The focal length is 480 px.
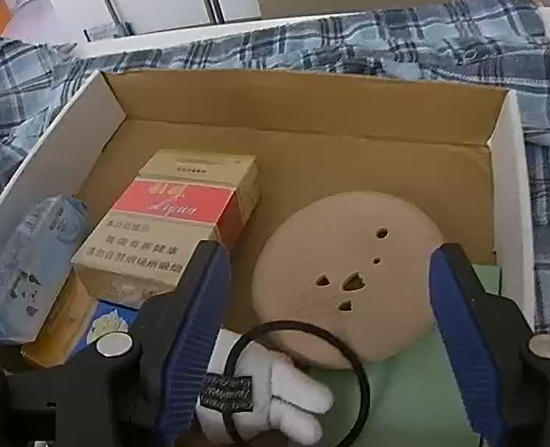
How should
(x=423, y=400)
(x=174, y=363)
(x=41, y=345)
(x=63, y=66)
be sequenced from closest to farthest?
(x=174, y=363) < (x=423, y=400) < (x=41, y=345) < (x=63, y=66)

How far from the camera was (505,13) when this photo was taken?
0.300 m

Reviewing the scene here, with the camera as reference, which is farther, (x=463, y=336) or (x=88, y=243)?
(x=88, y=243)

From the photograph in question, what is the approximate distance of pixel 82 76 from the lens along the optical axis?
0.338 m

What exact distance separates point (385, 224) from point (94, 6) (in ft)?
5.843

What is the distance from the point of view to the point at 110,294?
0.196 metres

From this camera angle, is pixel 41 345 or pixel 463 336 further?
pixel 41 345

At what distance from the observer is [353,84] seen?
0.763 ft

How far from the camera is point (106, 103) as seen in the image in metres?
0.284

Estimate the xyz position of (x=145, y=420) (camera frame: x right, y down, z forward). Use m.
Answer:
(-0.022, 0.033, 0.073)

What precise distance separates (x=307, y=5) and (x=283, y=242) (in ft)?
3.062

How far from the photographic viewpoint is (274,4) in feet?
3.301

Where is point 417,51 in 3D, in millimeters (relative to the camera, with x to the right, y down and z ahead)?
(91, -109, 284)

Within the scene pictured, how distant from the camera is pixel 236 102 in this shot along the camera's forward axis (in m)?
0.264

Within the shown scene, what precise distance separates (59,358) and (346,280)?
0.128 metres

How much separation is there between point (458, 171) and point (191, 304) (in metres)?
0.178

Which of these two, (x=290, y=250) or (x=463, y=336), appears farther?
(x=290, y=250)

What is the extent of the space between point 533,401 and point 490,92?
17.9 cm

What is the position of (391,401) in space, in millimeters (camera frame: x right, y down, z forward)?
(42, 69, 170)

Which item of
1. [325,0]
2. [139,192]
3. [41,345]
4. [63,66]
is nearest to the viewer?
[41,345]

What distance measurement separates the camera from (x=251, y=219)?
0.240m

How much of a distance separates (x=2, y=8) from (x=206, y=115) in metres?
2.651

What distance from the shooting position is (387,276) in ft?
0.599
